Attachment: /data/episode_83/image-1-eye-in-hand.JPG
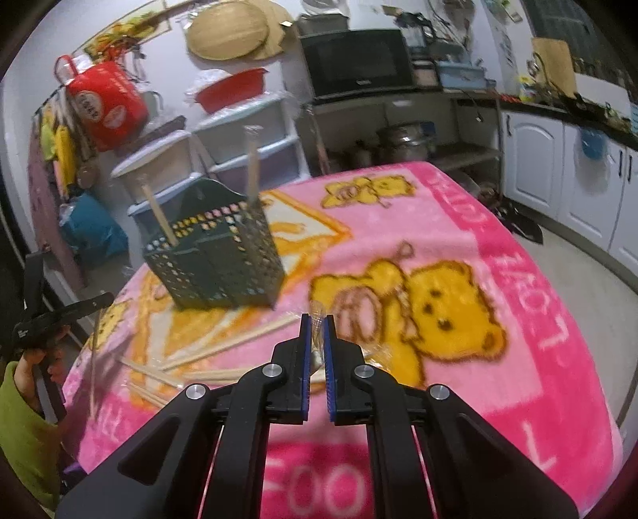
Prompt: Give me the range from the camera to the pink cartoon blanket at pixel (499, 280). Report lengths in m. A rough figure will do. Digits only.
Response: 0.23

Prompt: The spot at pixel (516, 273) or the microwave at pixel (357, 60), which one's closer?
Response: spot at pixel (516, 273)

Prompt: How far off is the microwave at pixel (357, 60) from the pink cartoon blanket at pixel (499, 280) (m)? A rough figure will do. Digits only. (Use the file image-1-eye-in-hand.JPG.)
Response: 0.84

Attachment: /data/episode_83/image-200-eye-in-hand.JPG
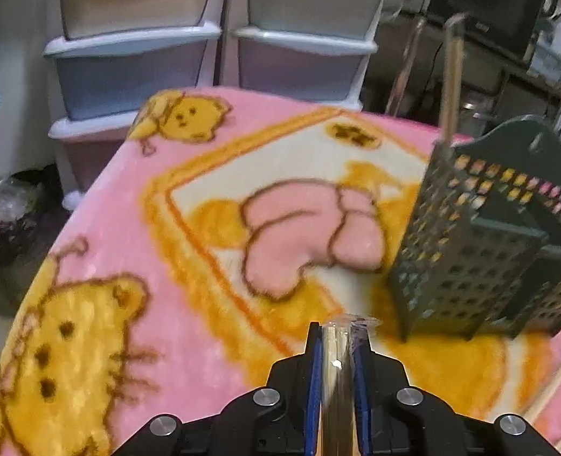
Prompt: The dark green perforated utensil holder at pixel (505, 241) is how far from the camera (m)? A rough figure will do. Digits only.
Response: 0.16

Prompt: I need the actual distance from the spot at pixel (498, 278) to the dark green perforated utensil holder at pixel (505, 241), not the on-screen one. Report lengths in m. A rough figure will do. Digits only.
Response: 0.03

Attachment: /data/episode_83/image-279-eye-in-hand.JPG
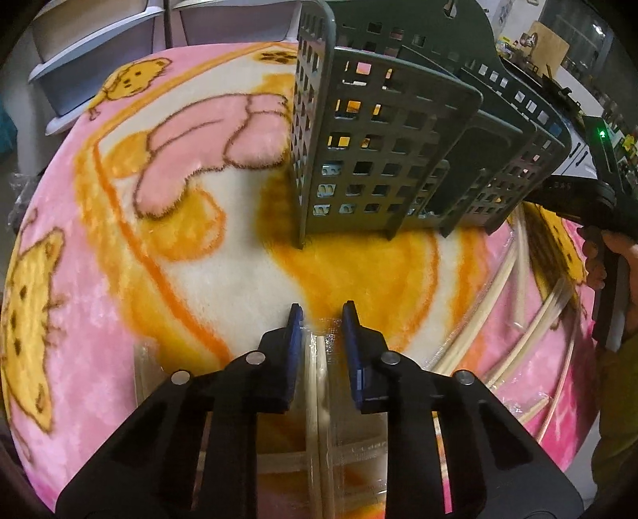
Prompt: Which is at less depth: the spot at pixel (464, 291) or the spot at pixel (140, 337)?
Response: spot at pixel (140, 337)

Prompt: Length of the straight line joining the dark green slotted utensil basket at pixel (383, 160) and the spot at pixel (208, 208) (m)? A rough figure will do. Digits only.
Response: 0.11

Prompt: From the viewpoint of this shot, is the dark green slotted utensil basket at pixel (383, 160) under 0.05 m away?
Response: no

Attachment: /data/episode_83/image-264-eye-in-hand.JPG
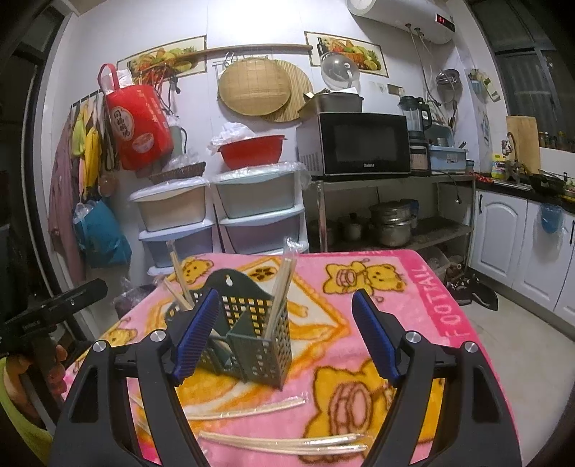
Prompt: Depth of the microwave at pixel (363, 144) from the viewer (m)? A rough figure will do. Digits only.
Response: 0.79

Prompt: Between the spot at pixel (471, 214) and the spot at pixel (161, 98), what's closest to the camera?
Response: spot at pixel (161, 98)

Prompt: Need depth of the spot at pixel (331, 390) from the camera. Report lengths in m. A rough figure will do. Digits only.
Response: 0.25

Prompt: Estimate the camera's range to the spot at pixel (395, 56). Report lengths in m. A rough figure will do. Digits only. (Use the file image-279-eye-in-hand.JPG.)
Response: 0.11

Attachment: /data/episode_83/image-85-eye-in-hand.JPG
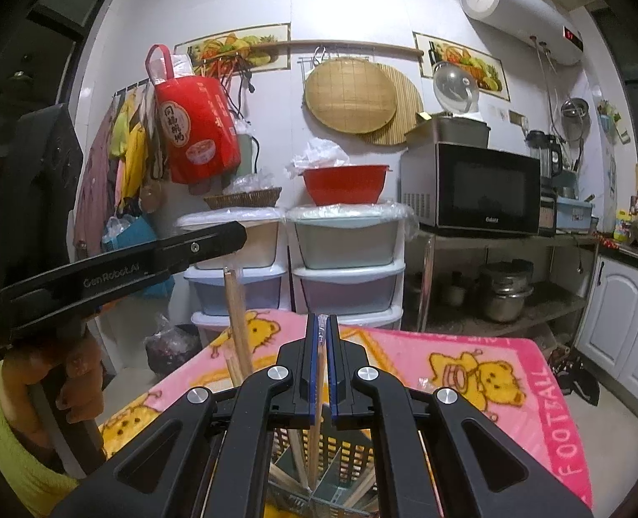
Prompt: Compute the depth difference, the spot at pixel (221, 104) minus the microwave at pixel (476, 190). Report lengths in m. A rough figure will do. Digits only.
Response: 0.13

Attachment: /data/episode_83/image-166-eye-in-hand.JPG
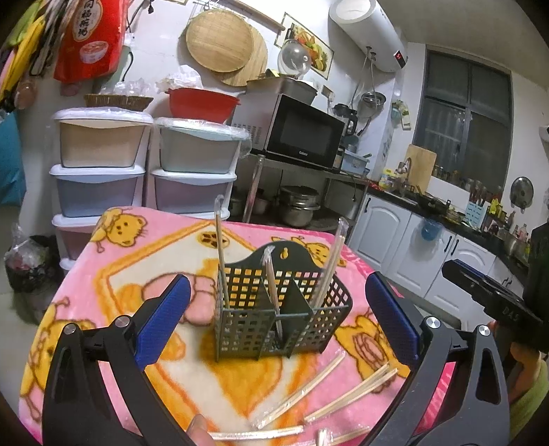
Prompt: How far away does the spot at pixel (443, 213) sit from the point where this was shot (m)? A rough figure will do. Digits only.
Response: 1.27

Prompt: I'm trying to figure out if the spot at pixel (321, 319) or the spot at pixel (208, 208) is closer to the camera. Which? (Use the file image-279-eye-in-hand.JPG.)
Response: spot at pixel (321, 319)

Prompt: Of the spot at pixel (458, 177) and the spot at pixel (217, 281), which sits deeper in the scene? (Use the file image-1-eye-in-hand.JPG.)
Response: spot at pixel (458, 177)

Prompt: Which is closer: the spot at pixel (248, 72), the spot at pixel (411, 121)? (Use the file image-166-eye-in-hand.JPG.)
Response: spot at pixel (248, 72)

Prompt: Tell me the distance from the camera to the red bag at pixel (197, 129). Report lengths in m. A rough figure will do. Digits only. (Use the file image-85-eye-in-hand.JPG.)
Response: 0.70

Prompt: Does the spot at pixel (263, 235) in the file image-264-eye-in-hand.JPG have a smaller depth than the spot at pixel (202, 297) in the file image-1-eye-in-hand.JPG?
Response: no

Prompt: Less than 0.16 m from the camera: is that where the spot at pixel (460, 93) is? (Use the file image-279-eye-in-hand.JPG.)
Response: yes

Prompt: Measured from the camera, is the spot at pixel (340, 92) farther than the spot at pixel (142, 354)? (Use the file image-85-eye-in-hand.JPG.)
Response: no

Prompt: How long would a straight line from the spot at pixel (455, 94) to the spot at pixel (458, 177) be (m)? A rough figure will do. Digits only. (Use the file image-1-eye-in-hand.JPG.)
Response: 0.46

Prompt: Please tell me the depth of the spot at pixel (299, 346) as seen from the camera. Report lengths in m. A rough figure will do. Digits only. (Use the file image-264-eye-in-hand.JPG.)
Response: 0.34

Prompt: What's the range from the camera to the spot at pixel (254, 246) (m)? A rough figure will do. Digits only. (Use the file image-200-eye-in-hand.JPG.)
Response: 0.27

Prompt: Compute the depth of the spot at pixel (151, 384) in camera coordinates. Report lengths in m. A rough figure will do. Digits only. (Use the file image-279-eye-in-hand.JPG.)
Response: 0.09

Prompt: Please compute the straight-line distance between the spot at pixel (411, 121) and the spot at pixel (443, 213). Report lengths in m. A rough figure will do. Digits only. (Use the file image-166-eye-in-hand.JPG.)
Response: 1.11

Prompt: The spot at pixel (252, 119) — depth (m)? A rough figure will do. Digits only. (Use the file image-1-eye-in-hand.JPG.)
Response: 0.69

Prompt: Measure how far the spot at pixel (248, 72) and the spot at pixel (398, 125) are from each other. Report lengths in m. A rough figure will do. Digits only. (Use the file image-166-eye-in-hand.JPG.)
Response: 1.73

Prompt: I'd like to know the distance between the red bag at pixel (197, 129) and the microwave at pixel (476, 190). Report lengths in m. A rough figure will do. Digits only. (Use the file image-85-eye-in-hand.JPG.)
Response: 0.90

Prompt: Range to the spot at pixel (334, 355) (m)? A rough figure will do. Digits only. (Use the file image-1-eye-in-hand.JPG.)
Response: 0.09

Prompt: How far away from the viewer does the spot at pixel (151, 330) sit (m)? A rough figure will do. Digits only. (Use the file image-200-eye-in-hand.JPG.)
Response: 0.20

